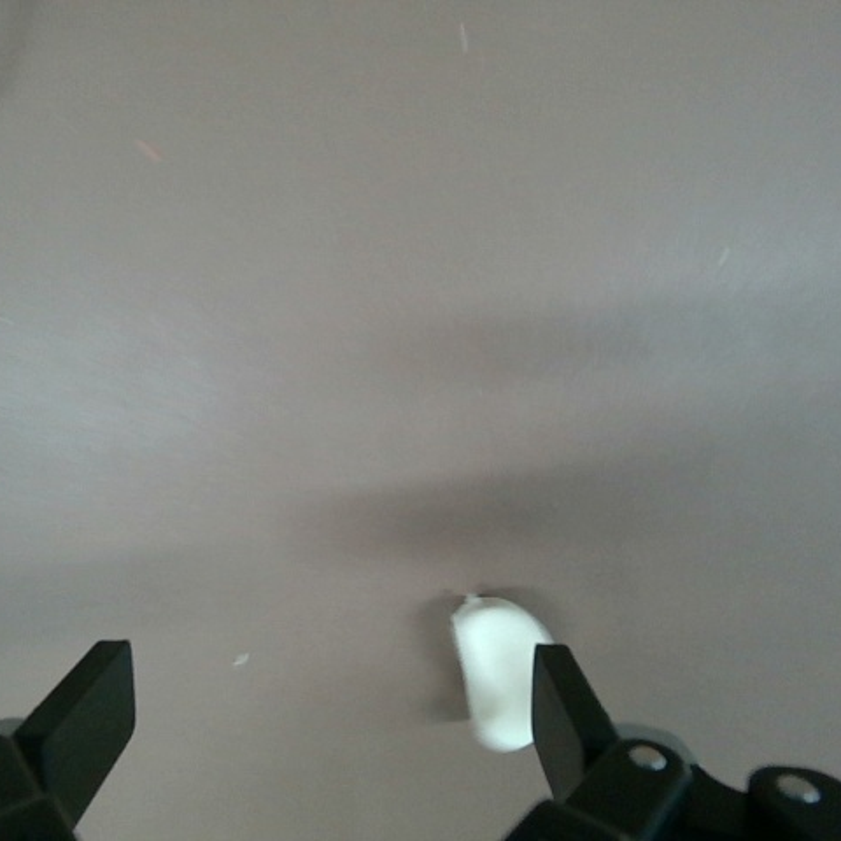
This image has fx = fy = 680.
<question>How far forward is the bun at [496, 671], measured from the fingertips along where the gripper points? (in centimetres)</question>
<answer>roughly 13.7 cm</answer>
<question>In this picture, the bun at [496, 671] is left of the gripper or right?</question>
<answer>right</answer>
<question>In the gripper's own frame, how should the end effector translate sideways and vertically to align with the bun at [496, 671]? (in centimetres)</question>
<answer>right: 6.5 cm / down: 6.0 cm</answer>
